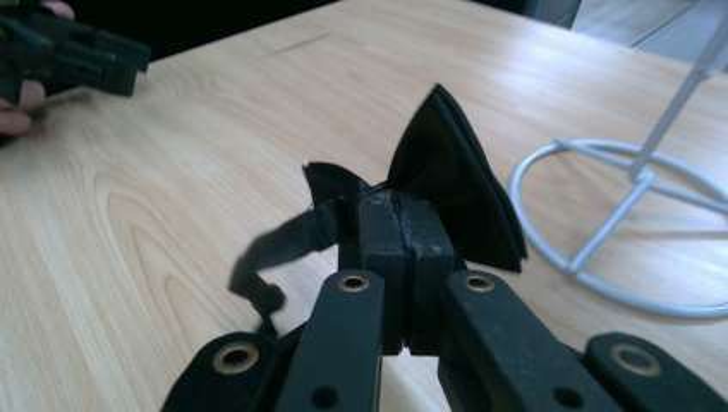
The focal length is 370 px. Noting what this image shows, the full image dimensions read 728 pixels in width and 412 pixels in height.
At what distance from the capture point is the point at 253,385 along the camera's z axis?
0.168 feet

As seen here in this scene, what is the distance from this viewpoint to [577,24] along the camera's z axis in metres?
2.086

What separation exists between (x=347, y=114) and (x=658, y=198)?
0.727 ft

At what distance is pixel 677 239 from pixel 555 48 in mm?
252

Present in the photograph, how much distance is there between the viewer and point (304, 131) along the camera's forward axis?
28.9 centimetres

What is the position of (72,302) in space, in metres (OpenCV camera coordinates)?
(-0.148, 0.050, 0.189)

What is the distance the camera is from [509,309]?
6.5 cm

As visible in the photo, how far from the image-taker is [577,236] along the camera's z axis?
213 mm

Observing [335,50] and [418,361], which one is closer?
[418,361]

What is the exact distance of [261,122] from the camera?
29.9 centimetres

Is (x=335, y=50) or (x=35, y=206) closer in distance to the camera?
(x=35, y=206)

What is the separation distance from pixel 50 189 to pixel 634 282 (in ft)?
1.179

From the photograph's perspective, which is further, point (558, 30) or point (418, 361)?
point (558, 30)

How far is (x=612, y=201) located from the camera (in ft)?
0.759

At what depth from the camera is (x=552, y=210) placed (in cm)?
22.7

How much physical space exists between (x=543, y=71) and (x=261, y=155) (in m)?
0.271

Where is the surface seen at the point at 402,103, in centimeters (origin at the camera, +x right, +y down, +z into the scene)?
(3.3, -8.5, 31.3)

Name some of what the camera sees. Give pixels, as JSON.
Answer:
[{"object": "black bow tie", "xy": [450, 181]}]
